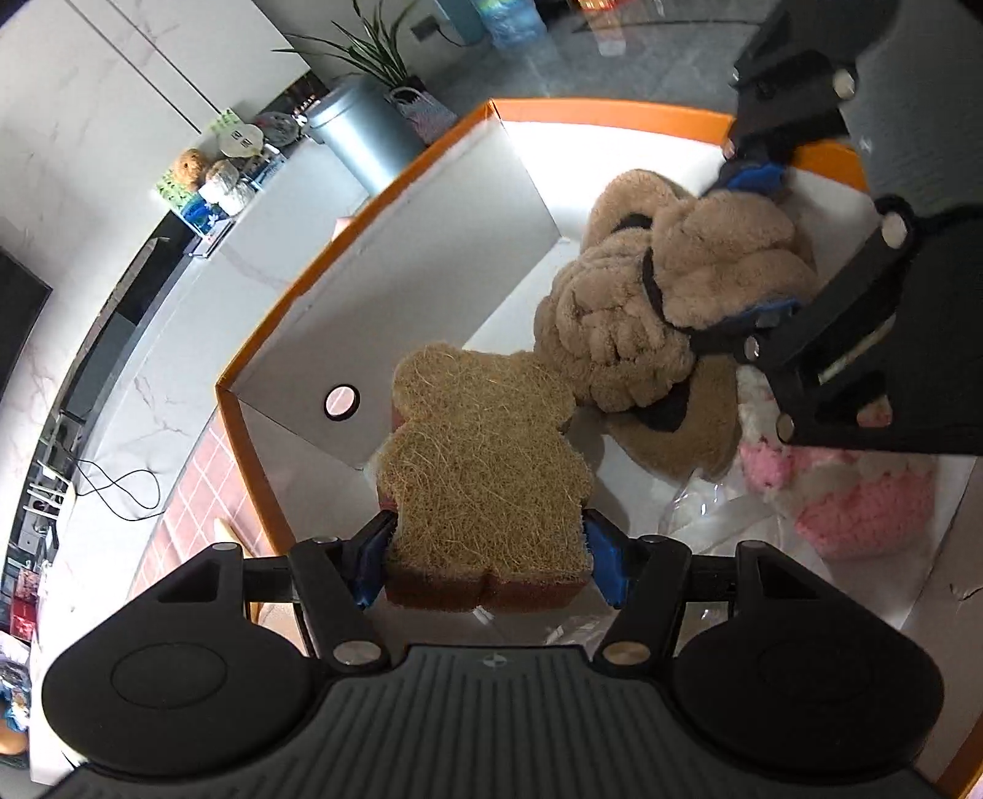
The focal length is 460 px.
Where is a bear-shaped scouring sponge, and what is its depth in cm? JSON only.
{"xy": [485, 466], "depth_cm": 13.4}
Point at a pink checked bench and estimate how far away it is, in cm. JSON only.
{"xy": [196, 498], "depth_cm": 34.3}
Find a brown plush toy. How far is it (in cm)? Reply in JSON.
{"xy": [650, 320], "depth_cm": 15.0}
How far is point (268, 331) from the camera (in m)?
0.204
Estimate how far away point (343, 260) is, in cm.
21.1
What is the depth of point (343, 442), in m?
0.260
